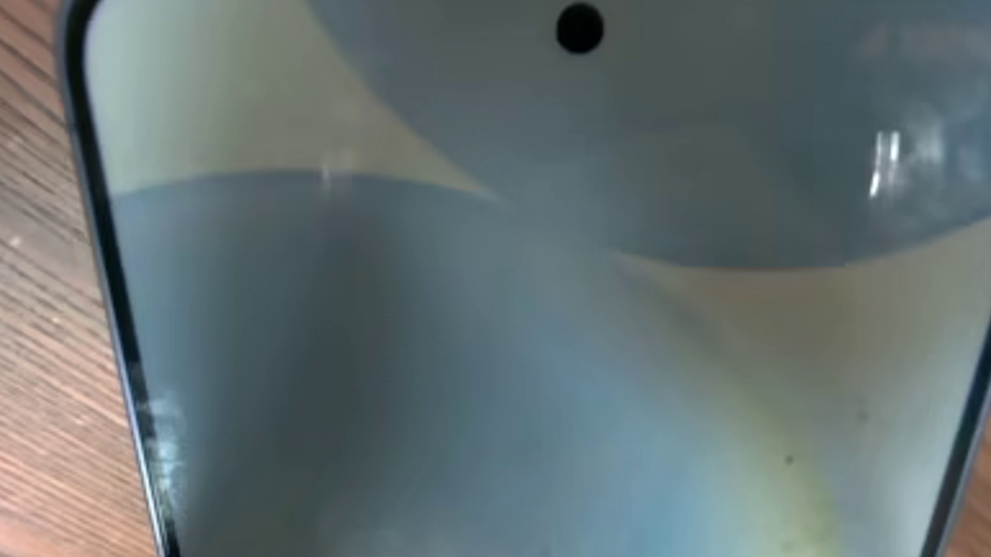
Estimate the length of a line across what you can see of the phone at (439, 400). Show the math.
True size ≈ 7.5 cm
Endpoints: (127, 400), (989, 400)
Size in the image = 989 − 127 = 862 px
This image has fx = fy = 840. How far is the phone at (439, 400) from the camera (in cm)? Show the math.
Distance = focal length × true size ÷ size in the image = 840 × 7.5 ÷ 862 = 7.3 cm
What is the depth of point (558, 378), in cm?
7.1
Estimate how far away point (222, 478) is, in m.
0.075
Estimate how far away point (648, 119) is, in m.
0.062
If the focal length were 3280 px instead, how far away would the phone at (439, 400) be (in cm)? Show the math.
Distance = focal length × true size ÷ size in the image = 3280 × 7.5 ÷ 862 = 28.5 cm
